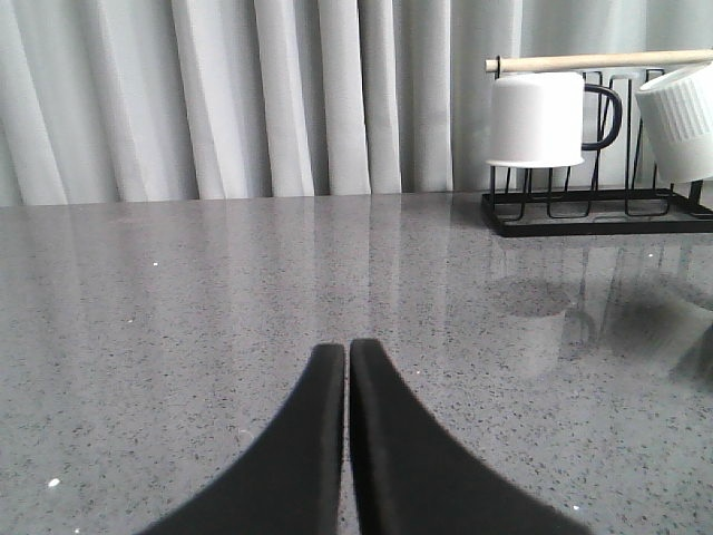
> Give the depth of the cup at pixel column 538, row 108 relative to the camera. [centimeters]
Measured from the camera, the cup at pixel column 538, row 108 is 51.9 centimeters away.
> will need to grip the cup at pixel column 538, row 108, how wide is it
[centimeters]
The span of the cup at pixel column 538, row 108 from edge to edge is 8.7 centimeters.
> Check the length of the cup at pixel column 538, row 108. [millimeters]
Along its longest axis, the cup at pixel column 538, row 108 measures 123 millimeters.
